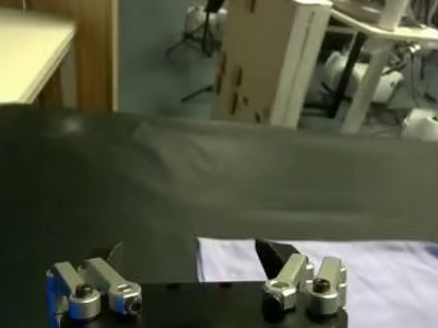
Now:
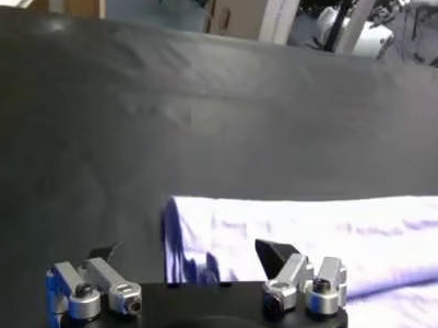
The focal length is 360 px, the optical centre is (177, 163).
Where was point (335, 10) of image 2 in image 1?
[343, 56]
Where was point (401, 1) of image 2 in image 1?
[411, 48]
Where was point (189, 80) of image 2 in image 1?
[222, 189]
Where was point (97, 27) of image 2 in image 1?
[114, 123]
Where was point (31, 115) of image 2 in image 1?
[46, 258]
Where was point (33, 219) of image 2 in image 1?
out of view
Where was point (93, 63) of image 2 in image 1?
[114, 174]
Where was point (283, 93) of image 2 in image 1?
[329, 198]
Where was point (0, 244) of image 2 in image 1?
out of view
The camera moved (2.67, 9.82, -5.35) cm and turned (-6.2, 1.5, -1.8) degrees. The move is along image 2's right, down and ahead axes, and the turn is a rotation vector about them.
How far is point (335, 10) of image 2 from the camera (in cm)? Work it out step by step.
In image 1: (343, 56)
Lens distortion: small
With the camera's turn undone = (343, 56) rotated by (6.2, -1.5, 1.8) degrees = (342, 19)
Parallax in y = 19 − 10 = 9 px, too small to triangulate
Depth by eye ≈ 283.1 cm
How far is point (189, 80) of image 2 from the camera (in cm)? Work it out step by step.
In image 1: (222, 189)
Lens distortion: small
With the camera's turn undone = (222, 189) rotated by (6.2, -1.5, 1.8) degrees = (212, 151)
Parallax in y = 151 − 80 = 71 px
Pixels from centre = 151 − 163 = -12 px
Depth = (focal length × move down − pixels from centre × move ahead) / parallax = (360 × 9.82 − (-12) × (-5.35)) / 71 = (3535.2 − 64.2) / 71 = 3471 / 71 = 48.9 cm
